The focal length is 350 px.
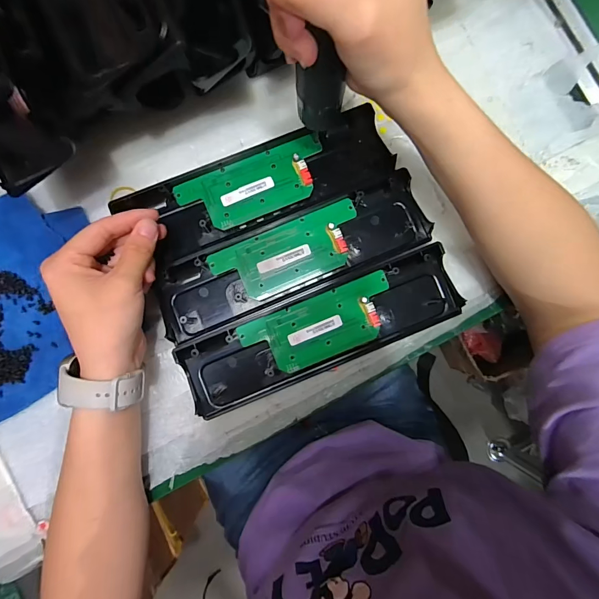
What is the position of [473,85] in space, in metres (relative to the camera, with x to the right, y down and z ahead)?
(0.167, -0.206, 0.339)

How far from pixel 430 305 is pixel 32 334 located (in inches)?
13.96

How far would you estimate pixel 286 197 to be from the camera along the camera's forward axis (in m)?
0.318

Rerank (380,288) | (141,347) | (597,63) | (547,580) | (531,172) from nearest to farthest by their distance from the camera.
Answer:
(547,580)
(531,172)
(141,347)
(380,288)
(597,63)

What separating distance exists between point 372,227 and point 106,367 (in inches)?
9.52

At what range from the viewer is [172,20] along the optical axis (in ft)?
0.747

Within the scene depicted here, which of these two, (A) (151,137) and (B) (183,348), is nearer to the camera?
(B) (183,348)

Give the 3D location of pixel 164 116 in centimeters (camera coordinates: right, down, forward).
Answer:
(-12.6, -17.1, 32.9)

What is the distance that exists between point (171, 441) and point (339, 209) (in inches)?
10.00

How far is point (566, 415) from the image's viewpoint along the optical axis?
0.762ft

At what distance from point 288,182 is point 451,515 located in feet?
0.969

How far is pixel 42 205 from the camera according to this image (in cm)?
31.6

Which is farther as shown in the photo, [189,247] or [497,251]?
[189,247]

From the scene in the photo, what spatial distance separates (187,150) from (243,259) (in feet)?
0.385

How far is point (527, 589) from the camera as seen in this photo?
0.640ft

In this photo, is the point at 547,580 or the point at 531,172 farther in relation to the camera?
the point at 531,172

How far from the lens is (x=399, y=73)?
0.599 ft

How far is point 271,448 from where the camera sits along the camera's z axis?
501mm

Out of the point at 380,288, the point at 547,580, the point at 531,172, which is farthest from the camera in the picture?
the point at 380,288

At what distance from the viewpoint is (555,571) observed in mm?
196

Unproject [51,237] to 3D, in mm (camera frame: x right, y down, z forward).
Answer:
(-217, -55, 309)

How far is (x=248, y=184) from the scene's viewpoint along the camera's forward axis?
1.039 feet

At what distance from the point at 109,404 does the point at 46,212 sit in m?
0.192
